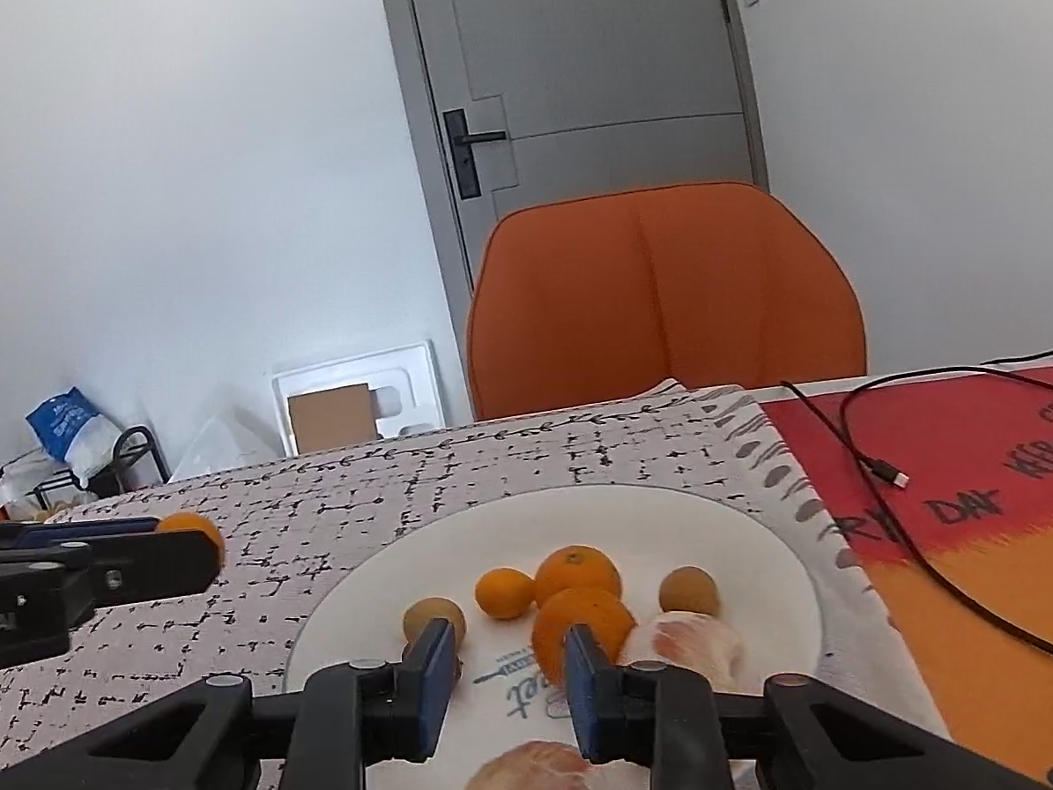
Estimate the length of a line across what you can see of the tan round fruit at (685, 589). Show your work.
Real size ≈ 2.4 cm
Edges: (660, 587), (718, 592)
Apparent size = sqrt((718 - 660)^2 + (592 - 587)^2) = 58 px
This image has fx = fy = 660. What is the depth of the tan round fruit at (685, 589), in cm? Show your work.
Depth = focal length * real size / apparent size = 660 * 2.4 / 58 = 27.3 cm
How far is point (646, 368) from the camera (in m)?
0.771
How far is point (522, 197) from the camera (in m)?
1.557
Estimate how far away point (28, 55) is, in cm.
130.2
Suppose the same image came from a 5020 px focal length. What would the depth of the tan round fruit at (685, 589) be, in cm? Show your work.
Depth = focal length * real size / apparent size = 5020 * 2.4 / 58 = 207.7 cm
